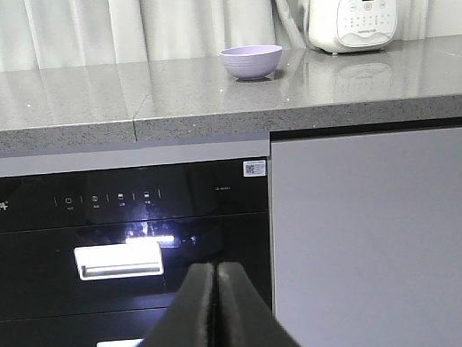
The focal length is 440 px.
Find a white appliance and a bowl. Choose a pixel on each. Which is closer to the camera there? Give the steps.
White appliance: at (350, 19), depth ≈ 108.4 cm
Bowl: at (247, 62), depth ≈ 90.6 cm
Compare the depths: 90.6 < 108.4
Closer: bowl
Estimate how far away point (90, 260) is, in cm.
87.5
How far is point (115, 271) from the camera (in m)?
0.886
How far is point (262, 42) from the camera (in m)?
1.316
